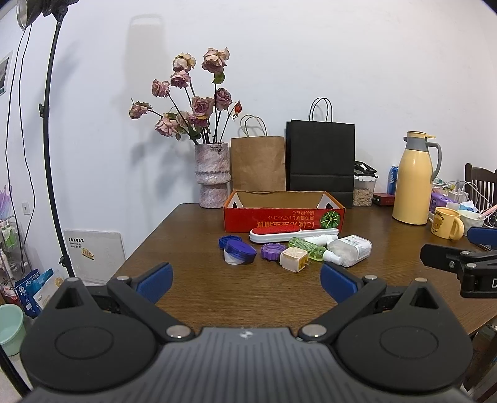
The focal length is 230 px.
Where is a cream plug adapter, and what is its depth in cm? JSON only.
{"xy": [294, 259], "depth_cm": 42.4}
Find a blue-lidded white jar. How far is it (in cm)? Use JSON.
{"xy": [239, 252], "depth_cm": 44.9}
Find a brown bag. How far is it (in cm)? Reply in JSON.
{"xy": [257, 163], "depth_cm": 86.5}
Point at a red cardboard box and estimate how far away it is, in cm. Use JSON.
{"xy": [284, 218], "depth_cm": 61.1}
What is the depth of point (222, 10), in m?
0.740
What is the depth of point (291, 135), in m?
0.798
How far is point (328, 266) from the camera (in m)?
0.130
